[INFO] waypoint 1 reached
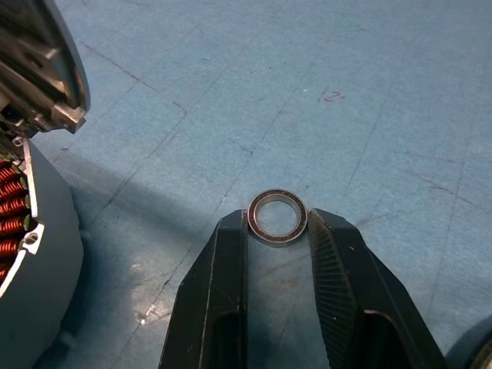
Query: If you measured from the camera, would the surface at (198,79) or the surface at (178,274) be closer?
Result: The surface at (178,274).
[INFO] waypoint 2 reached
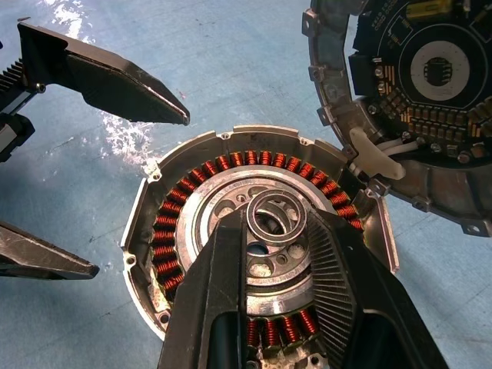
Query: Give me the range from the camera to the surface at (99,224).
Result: 14.7 centimeters.
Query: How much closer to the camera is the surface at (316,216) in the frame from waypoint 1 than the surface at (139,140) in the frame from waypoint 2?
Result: 8.4 centimeters.
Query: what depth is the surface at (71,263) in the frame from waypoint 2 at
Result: 8.7 centimeters.
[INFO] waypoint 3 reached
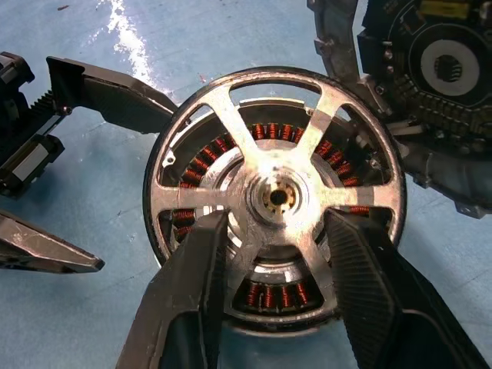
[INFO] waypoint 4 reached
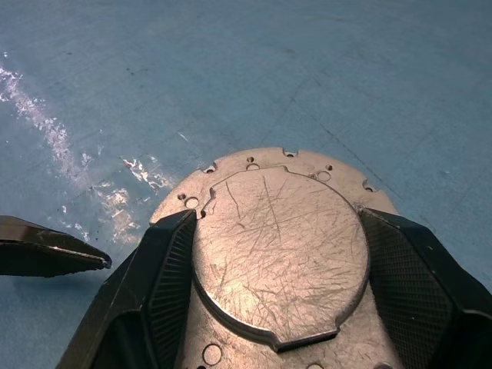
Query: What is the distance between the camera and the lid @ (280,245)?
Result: 9.2 centimeters.
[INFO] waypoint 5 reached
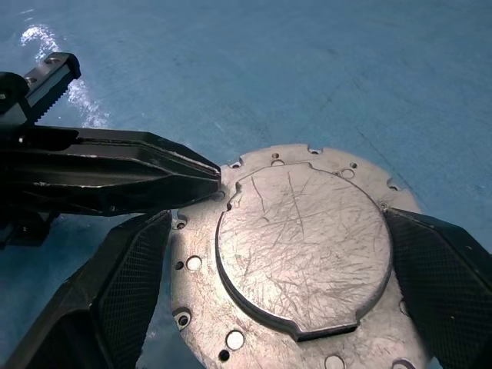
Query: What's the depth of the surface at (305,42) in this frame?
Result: 22.9 centimeters.
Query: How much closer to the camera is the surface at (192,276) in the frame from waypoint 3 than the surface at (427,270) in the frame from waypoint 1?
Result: 3.6 centimeters.
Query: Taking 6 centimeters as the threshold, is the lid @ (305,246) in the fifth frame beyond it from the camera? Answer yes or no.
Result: Yes.
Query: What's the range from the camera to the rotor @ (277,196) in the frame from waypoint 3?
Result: 9.6 centimeters.
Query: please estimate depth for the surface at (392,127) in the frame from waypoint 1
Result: 13.3 centimeters.
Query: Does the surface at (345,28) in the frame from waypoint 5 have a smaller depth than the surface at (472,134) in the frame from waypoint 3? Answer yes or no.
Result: No.
